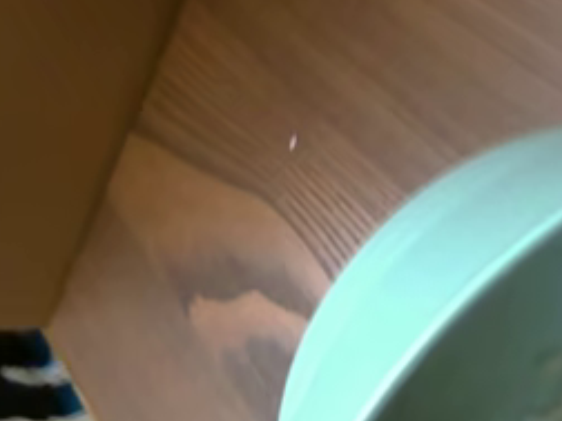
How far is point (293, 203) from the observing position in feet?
1.172

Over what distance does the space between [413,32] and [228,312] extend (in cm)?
18.2

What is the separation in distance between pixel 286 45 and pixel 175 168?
0.111 m

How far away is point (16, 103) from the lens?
0.415 metres

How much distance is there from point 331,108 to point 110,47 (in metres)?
0.155

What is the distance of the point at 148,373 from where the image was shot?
458 millimetres

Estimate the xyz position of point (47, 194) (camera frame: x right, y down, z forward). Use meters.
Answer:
(-0.151, -0.010, 0.471)

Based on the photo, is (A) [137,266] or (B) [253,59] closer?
(B) [253,59]

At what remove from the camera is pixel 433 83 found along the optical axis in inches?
11.66

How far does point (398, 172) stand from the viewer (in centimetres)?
31.2

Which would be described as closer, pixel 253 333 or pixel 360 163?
pixel 360 163

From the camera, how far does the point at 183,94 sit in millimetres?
417

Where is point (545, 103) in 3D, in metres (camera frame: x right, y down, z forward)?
(0.096, -0.039, 0.262)

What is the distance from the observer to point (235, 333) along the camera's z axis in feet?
1.291

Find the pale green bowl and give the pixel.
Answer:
(509, 339)

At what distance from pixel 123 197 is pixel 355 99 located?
0.203 m

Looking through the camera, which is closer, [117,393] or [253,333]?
[253,333]

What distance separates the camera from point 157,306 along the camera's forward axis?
1.470ft
